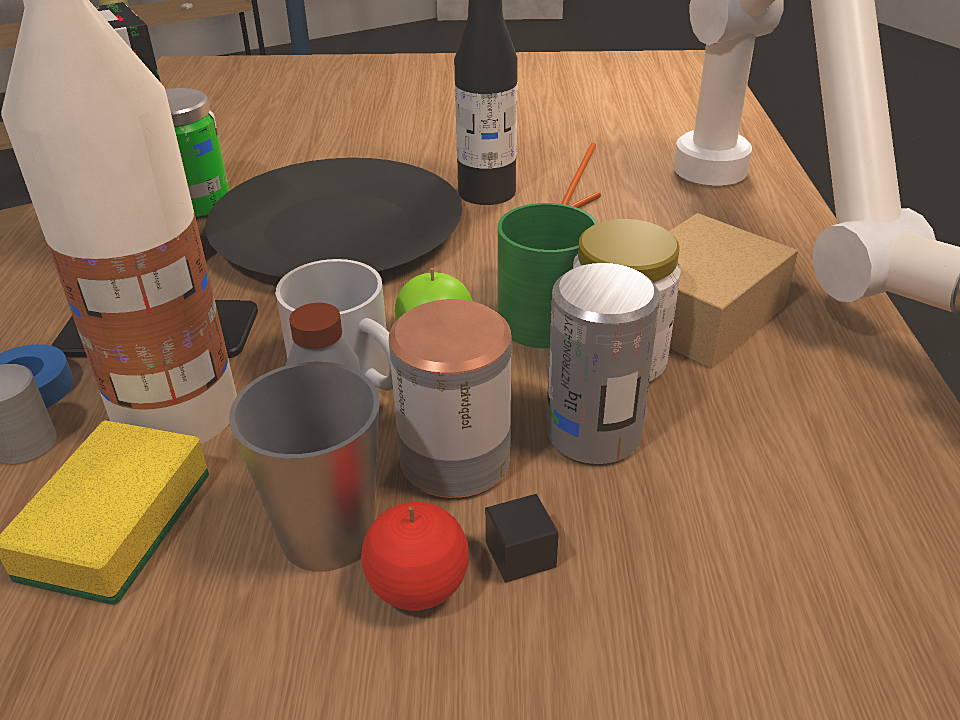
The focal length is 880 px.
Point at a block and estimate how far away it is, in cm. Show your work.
Location: (521, 537)
Endpoints: (511, 500), (533, 573)
Size in pixels = √((533 - 511)² + (573 - 500)²) = 76 px
Actual size ≈ 4.4 cm
Distance from the camera = focal length · actual size / size in pixels = 880 · 4.4 / 76 = 50.9 cm
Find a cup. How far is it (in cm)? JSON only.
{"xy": [319, 484], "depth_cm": 46.6}
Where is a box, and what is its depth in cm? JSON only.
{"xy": [725, 287], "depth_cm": 66.1}
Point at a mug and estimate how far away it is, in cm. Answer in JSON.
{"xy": [535, 267], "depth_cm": 65.2}
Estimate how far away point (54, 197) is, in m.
0.490
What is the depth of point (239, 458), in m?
0.600
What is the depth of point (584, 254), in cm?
60.8
